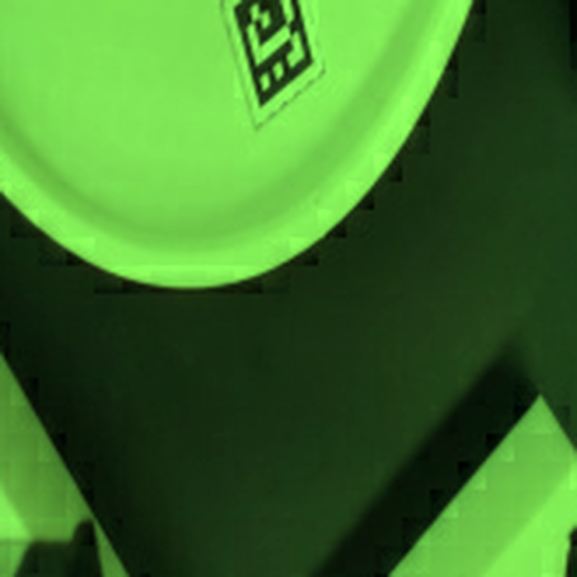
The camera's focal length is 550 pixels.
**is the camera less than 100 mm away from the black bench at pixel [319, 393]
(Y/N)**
N.

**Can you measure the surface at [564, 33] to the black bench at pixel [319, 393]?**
110 mm.

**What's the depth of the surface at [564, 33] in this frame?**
187 mm.

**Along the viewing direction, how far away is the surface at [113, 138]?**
185 mm.

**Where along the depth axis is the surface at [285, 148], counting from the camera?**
186 mm.

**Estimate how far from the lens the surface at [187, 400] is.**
206 mm.

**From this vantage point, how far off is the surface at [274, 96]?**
184 mm.

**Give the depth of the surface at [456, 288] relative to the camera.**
201 mm.

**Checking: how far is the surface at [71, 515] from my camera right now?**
199 mm.

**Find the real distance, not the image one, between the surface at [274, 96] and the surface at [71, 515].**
111 mm.

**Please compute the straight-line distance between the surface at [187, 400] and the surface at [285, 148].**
65 mm.

